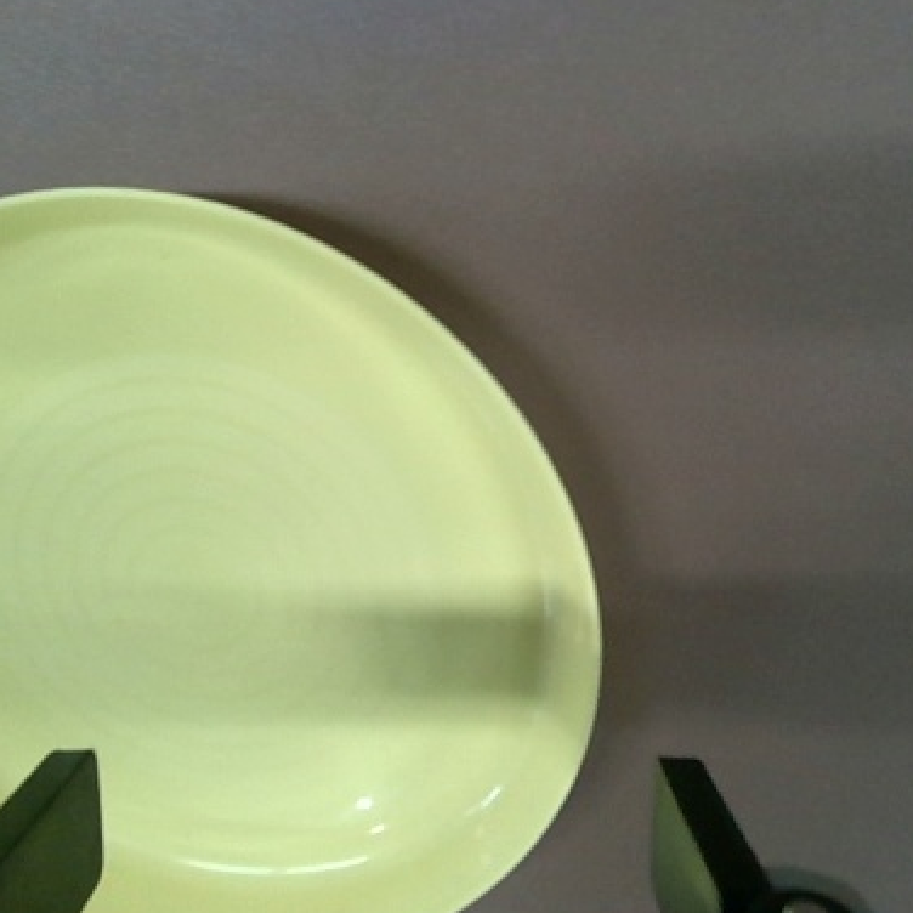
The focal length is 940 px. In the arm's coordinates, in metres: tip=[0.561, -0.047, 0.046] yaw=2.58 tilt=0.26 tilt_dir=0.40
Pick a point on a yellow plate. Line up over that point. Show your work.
Yellow plate: at (132, 481)
Going straight down, the gripper lands at: (426, 648)
Offset right in the image ~ -0.064 m
Offset up in the image ~ 0.036 m
Image right, in the arm's axes = (cos(yaw), sin(yaw)) = (cos(2.58), sin(2.58)) = (-0.846, 0.533)
Image up, in the arm's axes = (-sin(yaw), cos(yaw)) = (-0.533, -0.846)
Move = offset right * image right + offset up * image up = -0.064 * (-0.846, 0.533) + 0.036 * (-0.533, -0.846) = (0.035, -0.065) m
New position = tip + move = (0.561, -0.047) + (0.035, -0.065) = (0.596, -0.112) m
Length of the move = sqrt(0.035**2 + (-0.065)**2) = 0.074 m
Lined up already (within 0.02 m)? 0.074 >= 0.02, so no
